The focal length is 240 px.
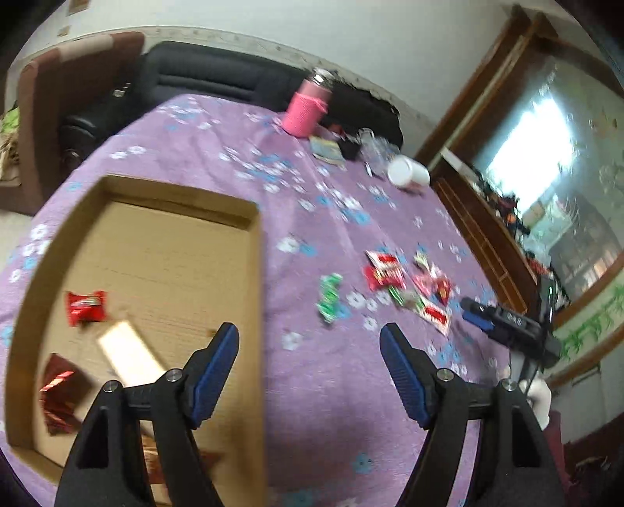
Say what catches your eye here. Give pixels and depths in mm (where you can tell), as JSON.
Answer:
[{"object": "shallow cardboard box", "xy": [257, 281], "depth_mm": 207}, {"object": "white jar", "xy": [407, 174], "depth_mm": 571}, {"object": "pale yellow biscuit pack", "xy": [129, 357], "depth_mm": 132}, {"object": "small red snack", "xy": [86, 308]}, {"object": "dark red packet", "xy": [59, 394]}, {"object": "pink bottle", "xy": [306, 107], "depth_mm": 488}]

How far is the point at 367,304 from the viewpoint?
300 mm

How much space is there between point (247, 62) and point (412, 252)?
143.0 cm

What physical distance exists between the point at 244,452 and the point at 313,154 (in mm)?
547

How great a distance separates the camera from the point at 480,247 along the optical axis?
3.273ft

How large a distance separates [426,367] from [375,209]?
1.412 feet

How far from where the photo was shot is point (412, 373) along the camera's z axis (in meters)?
0.078

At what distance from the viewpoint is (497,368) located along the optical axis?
1.126 feet

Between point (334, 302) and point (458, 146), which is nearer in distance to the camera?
point (334, 302)

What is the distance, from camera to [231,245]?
0.260m

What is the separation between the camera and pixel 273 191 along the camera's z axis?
0.353 m

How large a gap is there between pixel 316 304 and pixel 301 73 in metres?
1.535

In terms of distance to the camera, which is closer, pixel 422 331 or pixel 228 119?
pixel 422 331

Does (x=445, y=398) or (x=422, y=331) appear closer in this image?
(x=445, y=398)

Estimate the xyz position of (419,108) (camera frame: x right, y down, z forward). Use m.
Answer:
(0.885, -1.240, 1.497)

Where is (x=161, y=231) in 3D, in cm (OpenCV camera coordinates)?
(-16.3, -3.4, 22.7)

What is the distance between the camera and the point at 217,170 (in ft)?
1.076

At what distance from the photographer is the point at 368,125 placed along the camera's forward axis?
1401 millimetres
